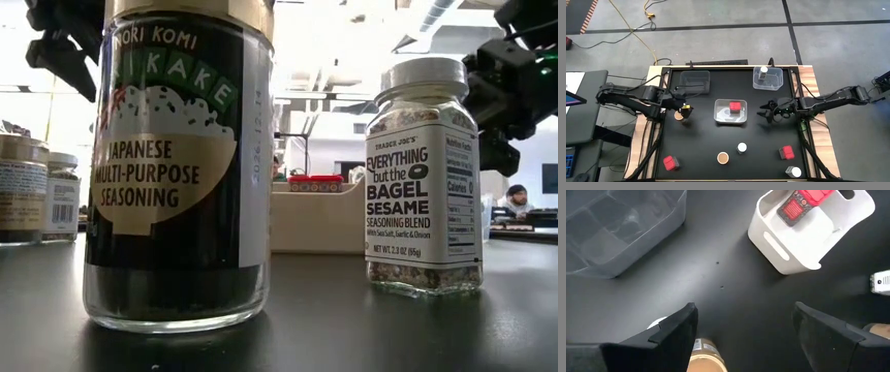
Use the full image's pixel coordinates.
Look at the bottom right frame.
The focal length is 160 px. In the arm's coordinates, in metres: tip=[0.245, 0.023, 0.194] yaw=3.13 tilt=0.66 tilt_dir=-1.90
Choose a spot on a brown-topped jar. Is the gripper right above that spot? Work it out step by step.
Brown-topped jar: pixel (705, 354)
Where the gripper would land: (710, 321)
Gap right in the image: about -0.017 m
Gap up in the image: about -0.038 m
Image right, in the arm's axes = (cos(yaw), sin(yaw)) = (cos(3.13), sin(3.13)) = (-1.000, 0.012)
Image up, in the arm's axes = (-sin(yaw), cos(yaw)) = (-0.012, -1.000)
Move = gap right * image right + gap up * image up = -0.017 * (-1.000, 0.012) + (-0.038) * (-0.012, -1.000) = (0.017, 0.038) m
Target = tip + move = (0.245, 0.023) + (0.017, 0.038) = (0.262, 0.061) m
Distance to move = sqrt(0.017^2 + 0.038^2) = 0.042 m
Lined up (within 0.02 m)? 0.042 >= 0.02, so no
